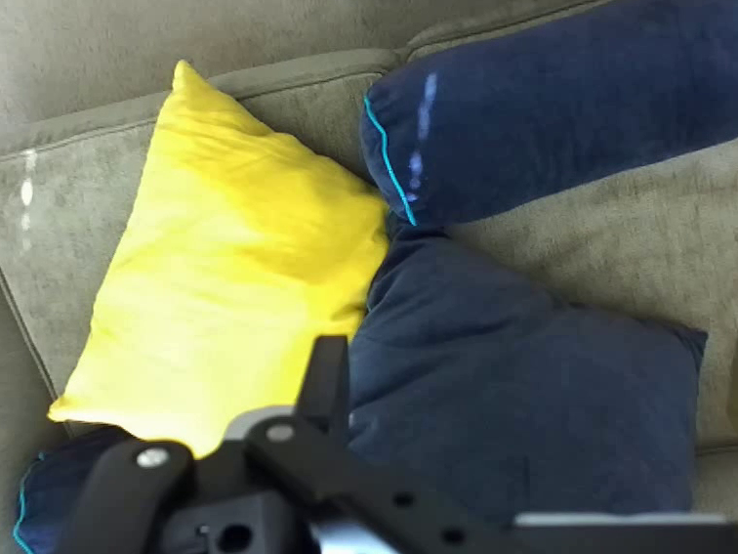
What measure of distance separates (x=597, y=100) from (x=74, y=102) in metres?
1.045

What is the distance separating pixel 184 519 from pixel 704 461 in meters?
0.909

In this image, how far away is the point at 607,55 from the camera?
0.646 m

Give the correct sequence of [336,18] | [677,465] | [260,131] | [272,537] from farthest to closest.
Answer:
[336,18], [260,131], [677,465], [272,537]

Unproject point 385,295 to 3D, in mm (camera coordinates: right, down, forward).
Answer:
(17, 19, 738)

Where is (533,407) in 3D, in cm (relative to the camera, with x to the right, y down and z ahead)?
(15.4, 12.2, 66.2)

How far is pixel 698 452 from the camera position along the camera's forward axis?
2.909 feet

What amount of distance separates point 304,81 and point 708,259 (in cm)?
52.0

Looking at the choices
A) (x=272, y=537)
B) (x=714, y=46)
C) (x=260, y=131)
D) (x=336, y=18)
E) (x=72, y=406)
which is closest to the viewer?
(x=272, y=537)

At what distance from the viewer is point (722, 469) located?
84.9 cm

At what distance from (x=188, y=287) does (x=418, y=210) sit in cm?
25.2

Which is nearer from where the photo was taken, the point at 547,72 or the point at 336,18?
the point at 547,72

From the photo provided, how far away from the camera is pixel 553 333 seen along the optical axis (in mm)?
705

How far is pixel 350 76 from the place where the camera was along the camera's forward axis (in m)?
0.847

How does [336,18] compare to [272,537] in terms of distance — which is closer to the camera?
[272,537]

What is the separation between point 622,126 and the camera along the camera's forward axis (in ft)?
2.204

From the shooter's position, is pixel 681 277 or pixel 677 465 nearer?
pixel 677 465

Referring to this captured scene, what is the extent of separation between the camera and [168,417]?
31.21 inches

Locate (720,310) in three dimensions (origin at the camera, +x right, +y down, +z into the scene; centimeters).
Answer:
(41.9, 4.0, 83.2)

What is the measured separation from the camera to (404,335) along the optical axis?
0.703m

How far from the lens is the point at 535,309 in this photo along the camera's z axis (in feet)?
2.392

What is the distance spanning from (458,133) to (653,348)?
31.0 centimetres

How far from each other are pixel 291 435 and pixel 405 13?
1182mm
